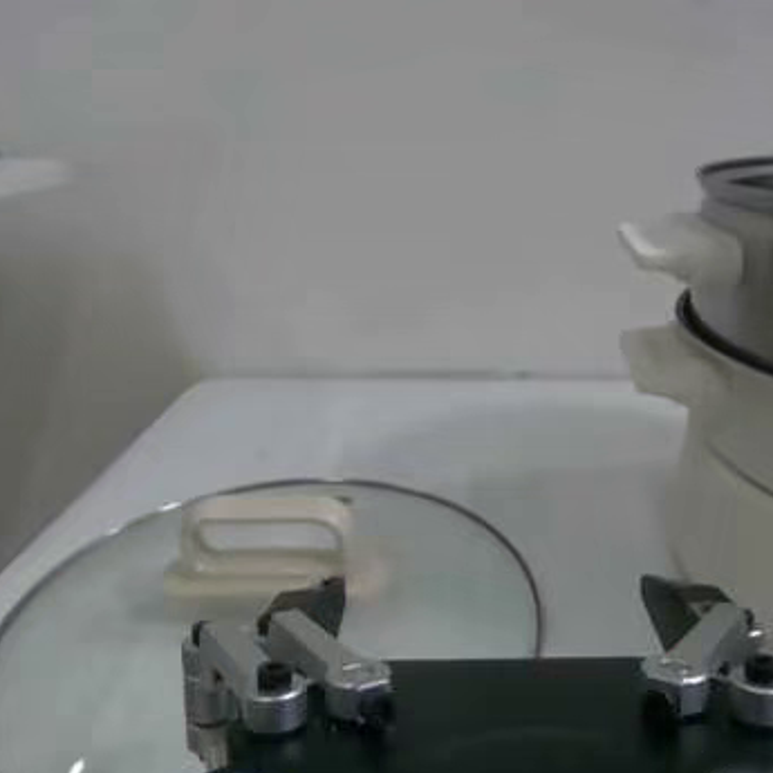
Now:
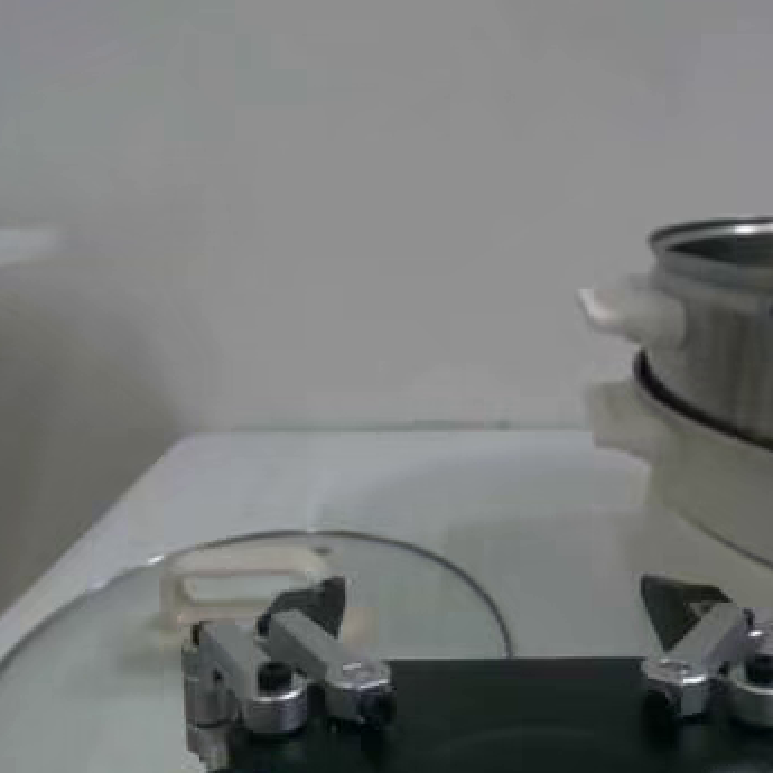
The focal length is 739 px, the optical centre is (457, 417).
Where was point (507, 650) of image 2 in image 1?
[537, 614]
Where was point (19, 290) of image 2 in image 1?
[23, 227]
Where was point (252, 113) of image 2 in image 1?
[266, 39]
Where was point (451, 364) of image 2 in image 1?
[472, 310]
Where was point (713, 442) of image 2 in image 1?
[770, 389]
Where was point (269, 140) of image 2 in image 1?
[285, 69]
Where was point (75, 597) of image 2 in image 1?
[88, 543]
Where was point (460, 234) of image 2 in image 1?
[484, 173]
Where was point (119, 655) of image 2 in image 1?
[135, 603]
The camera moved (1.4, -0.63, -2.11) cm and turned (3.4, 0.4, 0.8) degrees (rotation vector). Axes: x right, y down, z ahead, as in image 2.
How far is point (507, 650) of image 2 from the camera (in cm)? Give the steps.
Match in image 1: (537, 614)
Lens distortion: small
Corrected for the turn = (537, 614) rotated by (-3.4, -0.4, -0.8) degrees = (536, 660)
Disparity in x = 536 - 507 = 29 px
Pixels from centre = 536 - 457 = 79 px
Depth = (focal length * move right - pixels from centre * move ahead) / disparity = (739 * 1.4 - 79 * (-2.11)) / 29 = (1034.6 - (-166.69)) / 29 = 1201.29 / 29 = 41.4 cm
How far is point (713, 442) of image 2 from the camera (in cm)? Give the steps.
Match in image 1: (770, 389)
Lens distortion: small
Corrected for the turn = (770, 389) rotated by (-3.4, -0.4, -0.8) degrees = (764, 429)
Disparity in x = 764 - 713 = 51 px
Pixels from centre = 764 - 457 = 307 px
Depth = (focal length * move right - pixels from centre * move ahead) / disparity = (739 * 1.4 - 307 * (-2.11)) / 51 = (1034.6 - (-647.77)) / 51 = 1682.37 / 51 = 33.0 cm
